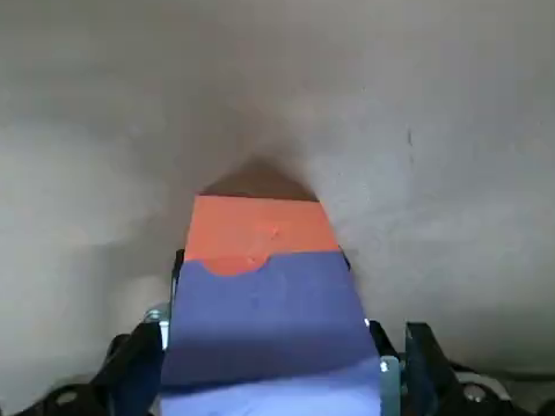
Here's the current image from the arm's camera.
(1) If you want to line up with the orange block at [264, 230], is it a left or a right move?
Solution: Left.
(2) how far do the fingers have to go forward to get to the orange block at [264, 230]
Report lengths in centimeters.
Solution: 4.1 cm.
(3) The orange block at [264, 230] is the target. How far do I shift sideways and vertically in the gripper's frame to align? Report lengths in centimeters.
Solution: Left: 1.2 cm, then up: 2.5 cm.
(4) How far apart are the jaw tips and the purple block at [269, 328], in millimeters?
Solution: 23 mm.
